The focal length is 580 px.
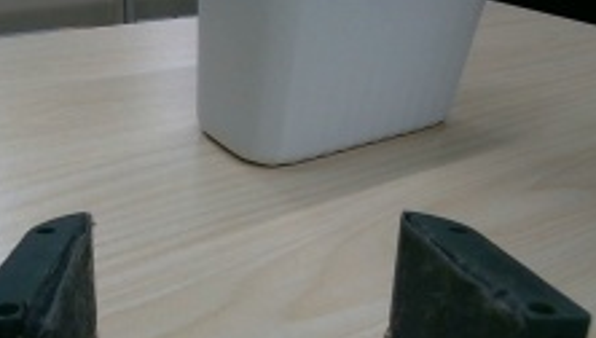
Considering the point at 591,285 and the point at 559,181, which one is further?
the point at 559,181

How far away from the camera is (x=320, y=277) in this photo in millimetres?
214

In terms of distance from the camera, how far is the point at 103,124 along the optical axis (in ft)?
0.990

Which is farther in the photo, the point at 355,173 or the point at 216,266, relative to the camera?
the point at 355,173

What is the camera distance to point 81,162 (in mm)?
264

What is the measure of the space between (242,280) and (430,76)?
16.8cm

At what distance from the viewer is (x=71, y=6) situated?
150.2 cm

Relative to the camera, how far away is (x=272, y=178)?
275 millimetres

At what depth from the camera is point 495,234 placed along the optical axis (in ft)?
0.848

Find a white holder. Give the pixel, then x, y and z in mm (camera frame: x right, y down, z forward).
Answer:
(342, 17), at (17, -64, 260)

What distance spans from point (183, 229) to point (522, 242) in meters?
0.139

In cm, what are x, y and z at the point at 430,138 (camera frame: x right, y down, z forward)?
(7.1, -1.6, 34.1)

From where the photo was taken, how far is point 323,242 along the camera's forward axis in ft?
0.769

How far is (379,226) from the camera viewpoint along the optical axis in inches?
9.84

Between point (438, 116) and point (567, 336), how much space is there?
0.918 feet

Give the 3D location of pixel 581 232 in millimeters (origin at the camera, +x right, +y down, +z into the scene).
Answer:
(119, 28, 271)

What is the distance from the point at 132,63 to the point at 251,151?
6.47 inches

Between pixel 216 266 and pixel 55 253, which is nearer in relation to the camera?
pixel 55 253
